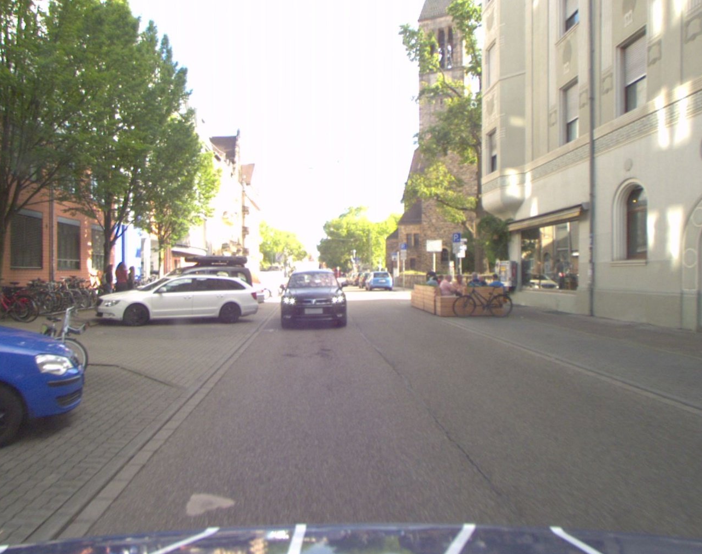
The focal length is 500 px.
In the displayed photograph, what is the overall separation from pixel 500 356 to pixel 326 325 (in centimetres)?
682

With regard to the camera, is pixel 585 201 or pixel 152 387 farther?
pixel 585 201

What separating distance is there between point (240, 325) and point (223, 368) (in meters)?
6.88

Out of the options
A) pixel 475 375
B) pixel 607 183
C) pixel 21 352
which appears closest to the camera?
pixel 21 352

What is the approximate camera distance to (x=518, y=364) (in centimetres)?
885

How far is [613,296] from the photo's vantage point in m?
14.2

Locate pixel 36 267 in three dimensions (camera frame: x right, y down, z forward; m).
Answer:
(-13.65, -0.41, 20.15)

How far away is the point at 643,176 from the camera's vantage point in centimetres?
1309

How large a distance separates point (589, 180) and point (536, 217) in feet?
11.8

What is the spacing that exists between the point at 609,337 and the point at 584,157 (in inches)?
250

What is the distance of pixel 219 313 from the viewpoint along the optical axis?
47.6 feet

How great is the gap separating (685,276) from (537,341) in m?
3.52

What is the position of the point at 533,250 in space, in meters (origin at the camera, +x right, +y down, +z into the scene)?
(6.98, -1.04, 20.41)

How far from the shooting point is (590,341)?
448 inches

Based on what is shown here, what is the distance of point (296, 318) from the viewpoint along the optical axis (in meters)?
13.2

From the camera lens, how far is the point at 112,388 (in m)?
6.83

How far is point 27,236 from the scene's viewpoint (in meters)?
19.4

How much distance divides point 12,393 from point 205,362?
5.09 metres

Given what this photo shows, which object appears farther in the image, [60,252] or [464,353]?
[60,252]

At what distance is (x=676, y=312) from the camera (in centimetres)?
1196

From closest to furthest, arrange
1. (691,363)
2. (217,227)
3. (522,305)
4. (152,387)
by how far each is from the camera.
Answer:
(152,387) → (691,363) → (522,305) → (217,227)

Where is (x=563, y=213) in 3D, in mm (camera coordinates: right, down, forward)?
(6762, -2054, 17016)

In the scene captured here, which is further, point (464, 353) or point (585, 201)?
point (585, 201)
